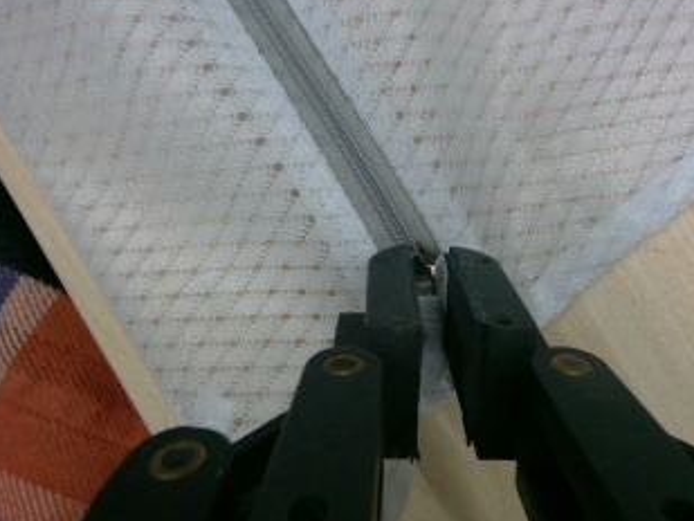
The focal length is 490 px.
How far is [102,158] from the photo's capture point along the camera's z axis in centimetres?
13.2

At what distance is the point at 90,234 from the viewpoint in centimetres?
13.1

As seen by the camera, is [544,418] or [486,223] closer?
[544,418]

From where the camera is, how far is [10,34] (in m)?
0.13

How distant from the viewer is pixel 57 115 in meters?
0.13

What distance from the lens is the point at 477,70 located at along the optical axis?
0.412ft

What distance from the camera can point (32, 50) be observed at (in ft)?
0.43

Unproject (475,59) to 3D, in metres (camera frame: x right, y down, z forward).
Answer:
(0.034, -0.053, 0.125)

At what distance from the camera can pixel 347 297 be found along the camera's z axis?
0.10 metres

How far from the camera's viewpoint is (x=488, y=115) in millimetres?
126

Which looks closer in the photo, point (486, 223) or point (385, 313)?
point (385, 313)

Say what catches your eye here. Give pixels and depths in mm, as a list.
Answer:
- zipper (320, 104): 113 mm

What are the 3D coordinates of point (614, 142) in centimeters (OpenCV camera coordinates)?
(7.0, -3.1, 12.2)

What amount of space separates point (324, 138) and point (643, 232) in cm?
8.5

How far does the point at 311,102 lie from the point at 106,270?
0.224 ft

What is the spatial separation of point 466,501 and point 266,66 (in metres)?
0.11

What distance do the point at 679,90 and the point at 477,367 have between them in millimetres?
102

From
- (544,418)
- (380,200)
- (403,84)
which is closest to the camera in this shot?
(544,418)
